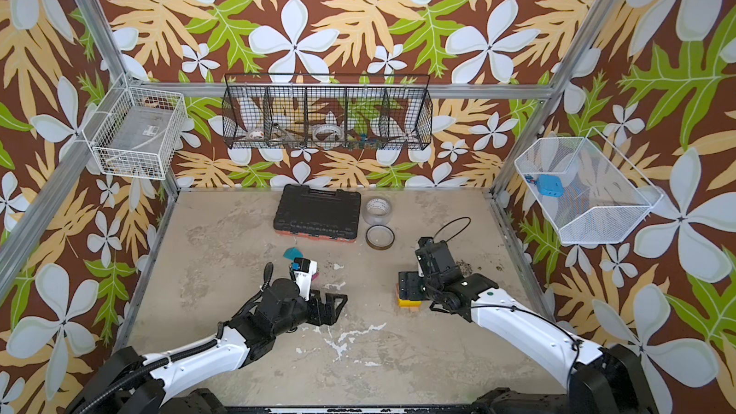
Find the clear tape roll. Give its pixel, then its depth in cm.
(377, 210), 116.4 cm
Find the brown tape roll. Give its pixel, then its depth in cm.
(379, 237), 109.3 cm
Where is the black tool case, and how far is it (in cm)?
(330, 215), 108.7 cm
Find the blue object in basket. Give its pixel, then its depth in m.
(549, 185), 0.873 m
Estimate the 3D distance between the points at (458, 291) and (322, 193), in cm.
64.9
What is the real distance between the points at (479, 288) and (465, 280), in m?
0.03
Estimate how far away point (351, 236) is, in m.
1.05
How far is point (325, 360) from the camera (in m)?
0.86
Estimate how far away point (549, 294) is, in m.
1.00
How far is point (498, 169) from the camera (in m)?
1.20
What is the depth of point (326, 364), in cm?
85.0
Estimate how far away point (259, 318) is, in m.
0.66
